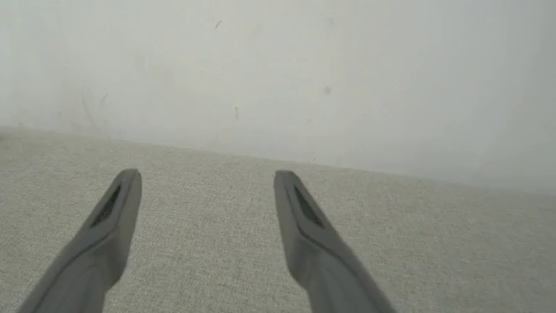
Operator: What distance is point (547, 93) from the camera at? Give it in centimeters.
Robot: 47.1 cm
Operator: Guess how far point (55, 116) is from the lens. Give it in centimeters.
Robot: 57.2 cm
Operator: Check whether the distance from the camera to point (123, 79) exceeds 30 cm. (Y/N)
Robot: Y
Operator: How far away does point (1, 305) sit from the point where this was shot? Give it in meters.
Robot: 0.190 m
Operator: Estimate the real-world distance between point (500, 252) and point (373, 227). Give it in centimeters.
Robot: 9.2 cm
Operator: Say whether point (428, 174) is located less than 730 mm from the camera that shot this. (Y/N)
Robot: Y
